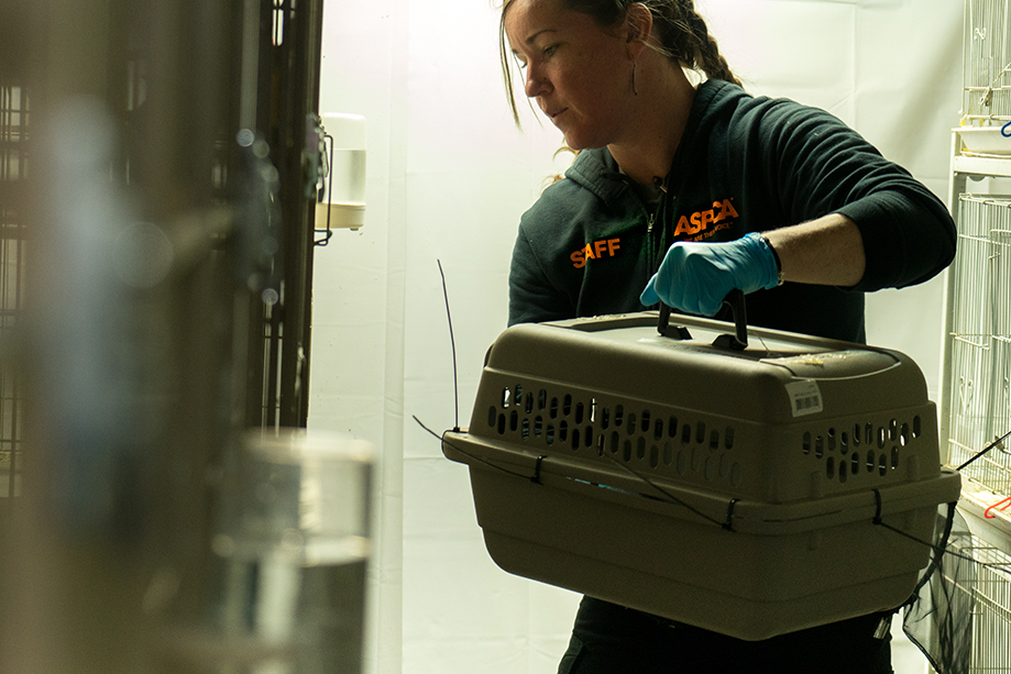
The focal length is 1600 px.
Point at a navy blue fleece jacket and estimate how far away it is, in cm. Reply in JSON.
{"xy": [728, 203], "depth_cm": 182.8}
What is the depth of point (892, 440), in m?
1.47
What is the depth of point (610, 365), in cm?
145.7
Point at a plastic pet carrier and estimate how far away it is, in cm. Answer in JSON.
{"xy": [709, 468], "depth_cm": 141.4}
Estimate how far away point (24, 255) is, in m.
0.76
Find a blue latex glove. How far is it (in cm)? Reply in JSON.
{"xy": [712, 274], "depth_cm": 158.1}
